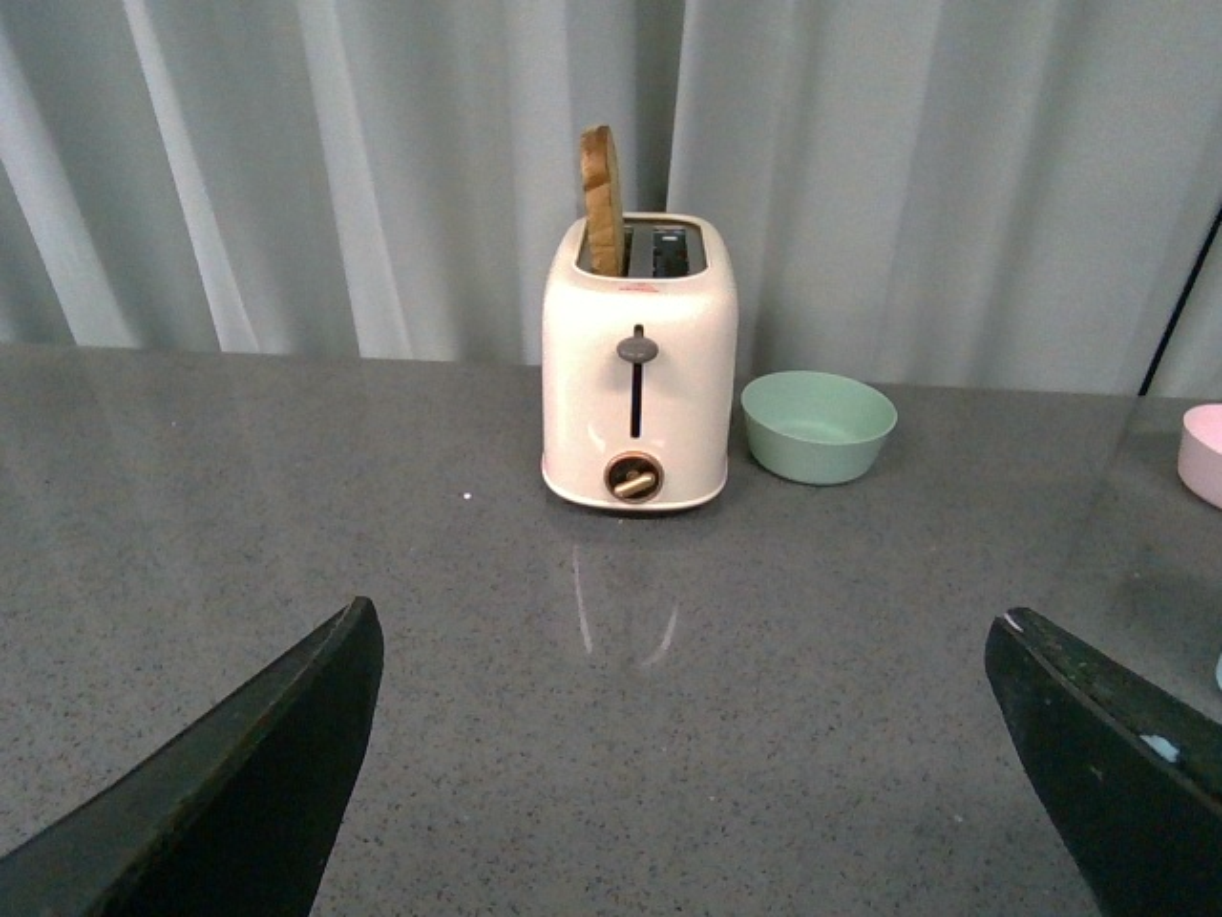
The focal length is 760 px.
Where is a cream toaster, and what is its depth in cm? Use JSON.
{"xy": [638, 344], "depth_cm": 44.9}
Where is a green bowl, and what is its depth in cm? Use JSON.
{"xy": [816, 425], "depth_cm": 65.3}
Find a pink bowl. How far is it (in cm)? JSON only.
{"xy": [1203, 421], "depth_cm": 61.3}
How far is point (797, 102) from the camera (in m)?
0.630
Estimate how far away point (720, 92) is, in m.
0.609
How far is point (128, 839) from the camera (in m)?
0.061
